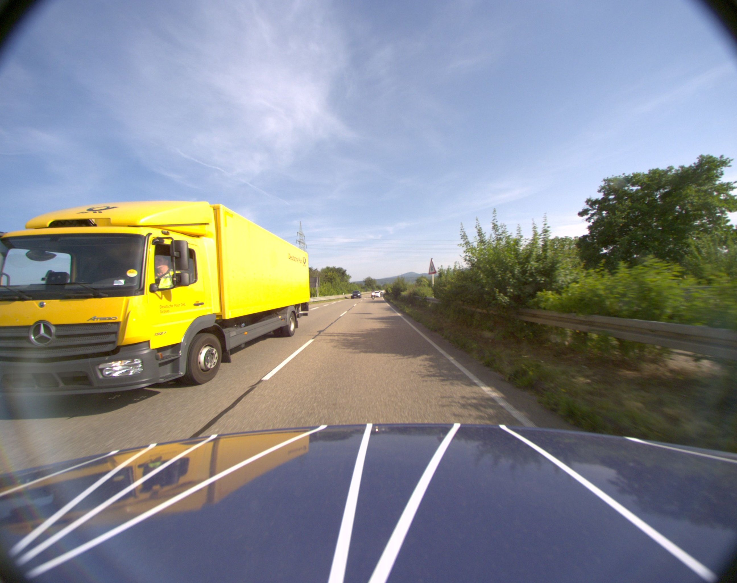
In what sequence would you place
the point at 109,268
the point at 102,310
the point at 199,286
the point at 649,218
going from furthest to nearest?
the point at 649,218 → the point at 109,268 → the point at 199,286 → the point at 102,310

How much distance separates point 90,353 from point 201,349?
139cm

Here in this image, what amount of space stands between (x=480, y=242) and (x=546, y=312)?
374 cm

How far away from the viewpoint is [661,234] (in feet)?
84.9

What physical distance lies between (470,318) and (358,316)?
30.2 feet

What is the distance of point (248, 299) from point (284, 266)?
9.43ft

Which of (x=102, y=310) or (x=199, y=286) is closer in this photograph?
(x=102, y=310)

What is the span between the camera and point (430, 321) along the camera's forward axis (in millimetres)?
11284

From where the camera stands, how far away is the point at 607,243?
1435 inches

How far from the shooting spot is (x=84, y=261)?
15.1ft

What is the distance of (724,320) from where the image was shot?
283 centimetres

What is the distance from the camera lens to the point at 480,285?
660 centimetres

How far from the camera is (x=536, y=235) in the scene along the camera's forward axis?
577cm

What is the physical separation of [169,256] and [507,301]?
252 inches

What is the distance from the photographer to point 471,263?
271 inches

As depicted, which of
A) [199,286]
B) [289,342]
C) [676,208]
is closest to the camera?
[199,286]

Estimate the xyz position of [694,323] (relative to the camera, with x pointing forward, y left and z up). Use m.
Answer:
(3.26, -4.08, -0.36)

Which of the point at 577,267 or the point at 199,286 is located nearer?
the point at 199,286

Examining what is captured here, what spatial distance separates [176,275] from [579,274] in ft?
24.0

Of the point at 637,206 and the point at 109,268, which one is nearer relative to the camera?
the point at 109,268

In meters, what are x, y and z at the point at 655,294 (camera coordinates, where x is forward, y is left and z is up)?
(3.53, -3.90, 0.00)

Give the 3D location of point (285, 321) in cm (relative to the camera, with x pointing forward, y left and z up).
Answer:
(860, 282, -89)

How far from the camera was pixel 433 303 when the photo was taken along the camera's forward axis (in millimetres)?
14602
